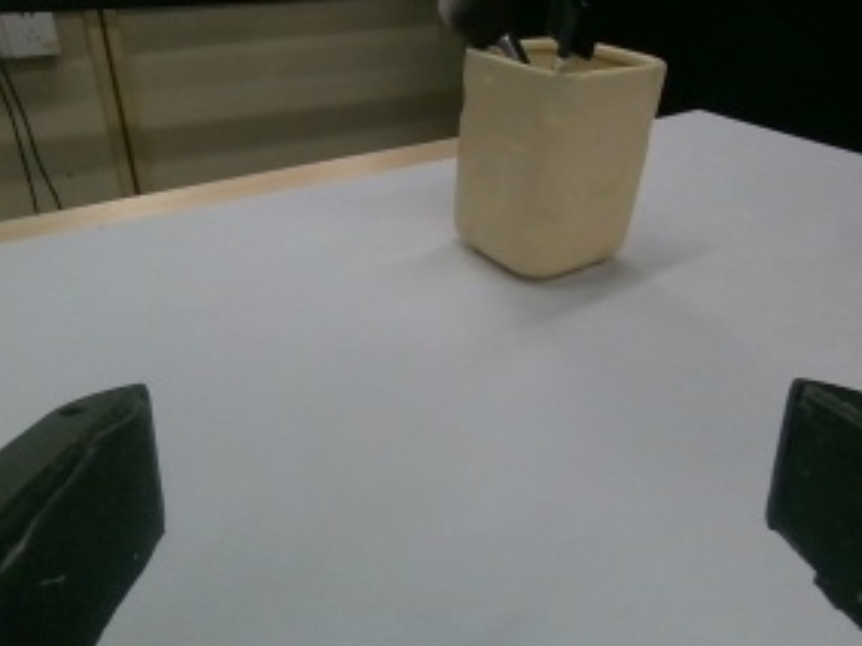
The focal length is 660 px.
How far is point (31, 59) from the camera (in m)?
1.229
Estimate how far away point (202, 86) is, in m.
1.463
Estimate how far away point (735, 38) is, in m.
1.120
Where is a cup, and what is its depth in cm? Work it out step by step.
Pixel: (552, 156)
Endpoints: (458, 147), (639, 171)
Apparent size = sqrt((639 - 458)**2 + (171 - 147)**2) = 183 px
True size ~ 9.7 cm
Depth = focal length * true size / apparent size = 660 * 9.7 / 183 = 35.0 cm
